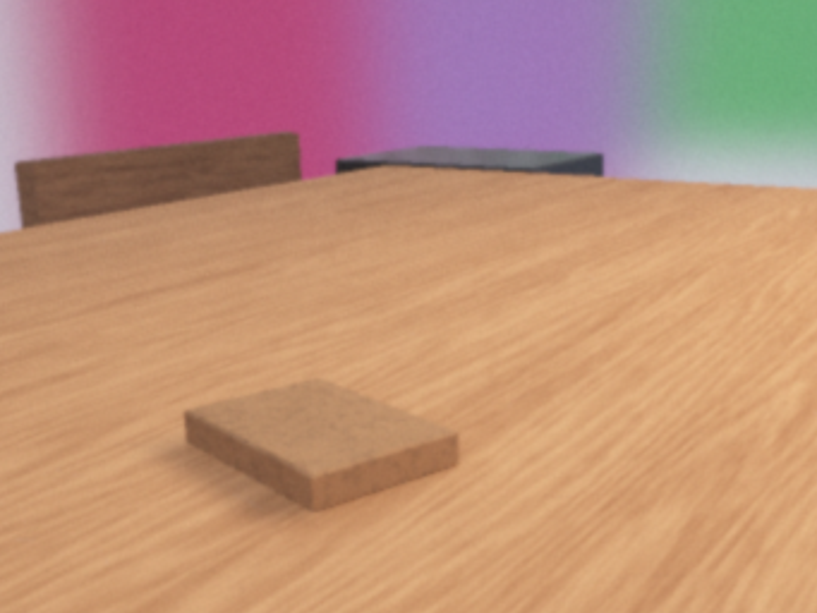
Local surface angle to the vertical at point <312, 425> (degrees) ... 90
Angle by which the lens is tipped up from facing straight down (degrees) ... 77
